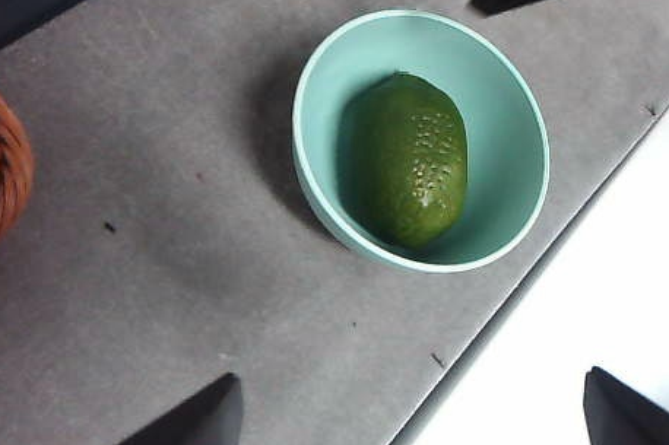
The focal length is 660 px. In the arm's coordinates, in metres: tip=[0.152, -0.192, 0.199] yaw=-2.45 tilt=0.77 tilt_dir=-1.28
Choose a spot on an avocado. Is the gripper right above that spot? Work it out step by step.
Avocado: pixel (408, 158)
Going straight down, the gripper lands at: (270, 430)
Offset right in the picture ≈ 0.042 m
Offset up in the picture ≈ 0.109 m
Picture right, in the arm's axes = (cos(yaw), sin(yaw)) = (cos(-2.45), sin(-2.45)) = (-0.770, -0.638)
Picture up, in the arm's axes = (-sin(yaw), cos(yaw)) = (0.638, -0.770)
Move = offset right × picture right + offset up × picture up = 0.042 × (-0.770, -0.638) + 0.109 × (0.638, -0.770) = (0.037, -0.111) m
Goal = tip + move = (0.152, -0.192) + (0.037, -0.111) = (0.189, -0.303) m
Length of the move = √(0.037² + (-0.111)²) = 0.117 m
Lined up (within 0.02 m)? 0.117 ≥ 0.02, so no
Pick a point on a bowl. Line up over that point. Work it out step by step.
Bowl: pixel (504, 111)
Going straight down, the gripper lands at: (270, 430)
Offset right in the picture ≈ 0.097 m
Offset up in the picture ≈ 0.148 m
Picture right, in the arm's axes = (cos(yaw), sin(yaw)) = (cos(-2.45), sin(-2.45)) = (-0.770, -0.638)
Picture up, in the arm's axes = (-sin(yaw), cos(yaw)) = (0.638, -0.770)
Move = offset right × picture right + offset up × picture up = 0.097 × (-0.770, -0.638) + 0.148 × (0.638, -0.770) = (0.020, -0.176) m
Goal = tip + move = (0.152, -0.192) + (0.020, -0.176) = (0.172, -0.368) m
Length of the move = √(0.020² + (-0.176)²) = 0.177 m
Lined up before the move (within 0.02 m)? 0.177 ≥ 0.02, so no
